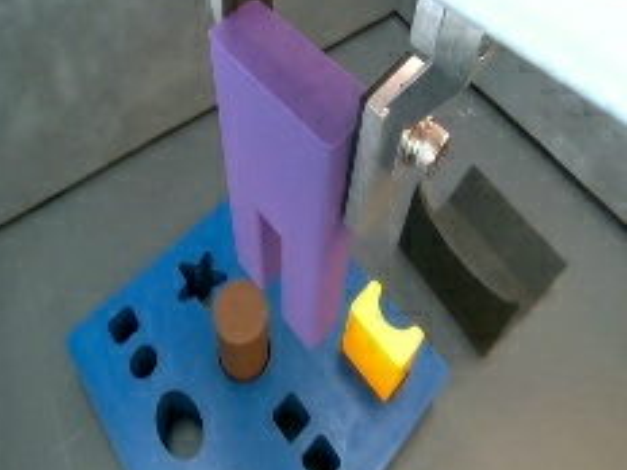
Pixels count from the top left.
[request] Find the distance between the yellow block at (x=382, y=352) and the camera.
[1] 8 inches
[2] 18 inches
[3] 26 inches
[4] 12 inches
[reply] 4
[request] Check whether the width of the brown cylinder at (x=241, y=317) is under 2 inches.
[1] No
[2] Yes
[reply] 2
